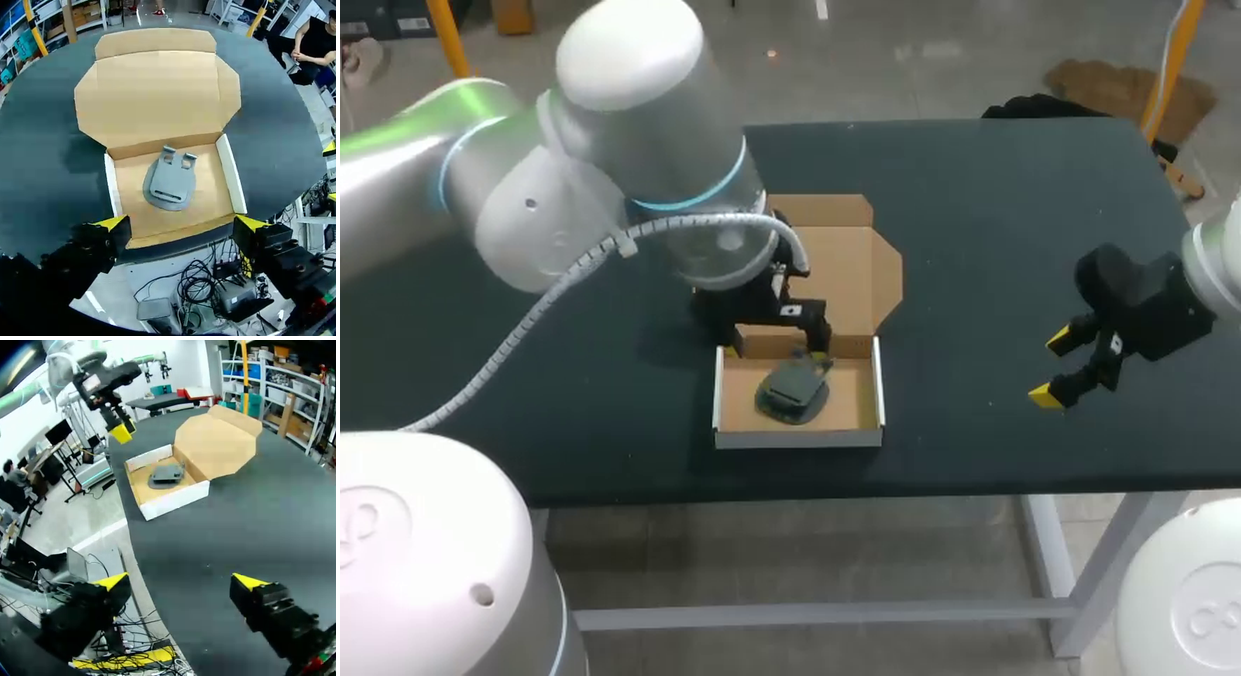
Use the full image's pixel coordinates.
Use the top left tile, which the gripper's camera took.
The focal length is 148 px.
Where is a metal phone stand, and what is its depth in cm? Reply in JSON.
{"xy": [170, 183], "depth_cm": 22.2}
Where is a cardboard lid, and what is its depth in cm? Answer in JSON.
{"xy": [156, 91], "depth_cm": 19.3}
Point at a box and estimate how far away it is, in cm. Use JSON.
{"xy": [231, 183], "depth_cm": 24.2}
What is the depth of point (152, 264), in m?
0.76
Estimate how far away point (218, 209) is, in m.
0.24
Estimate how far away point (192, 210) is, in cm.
23.8
